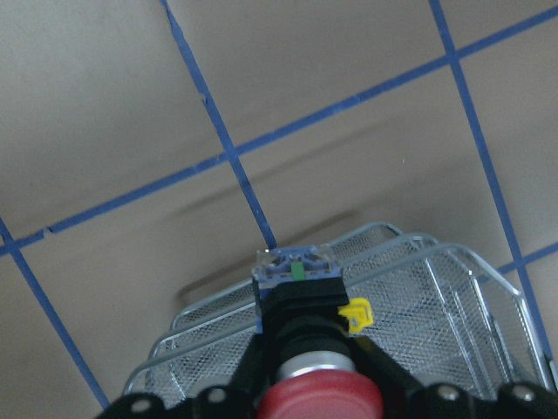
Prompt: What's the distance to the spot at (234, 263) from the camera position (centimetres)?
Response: 42.4 centimetres.

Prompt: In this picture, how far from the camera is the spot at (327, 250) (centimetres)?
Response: 18.9 centimetres.

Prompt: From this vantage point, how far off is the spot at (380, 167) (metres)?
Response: 0.415 metres.

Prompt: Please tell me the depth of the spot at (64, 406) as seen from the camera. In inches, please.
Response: 17.4 inches.

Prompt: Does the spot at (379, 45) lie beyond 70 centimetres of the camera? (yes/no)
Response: No.

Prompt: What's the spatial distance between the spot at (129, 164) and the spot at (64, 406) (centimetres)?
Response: 27.7 centimetres.

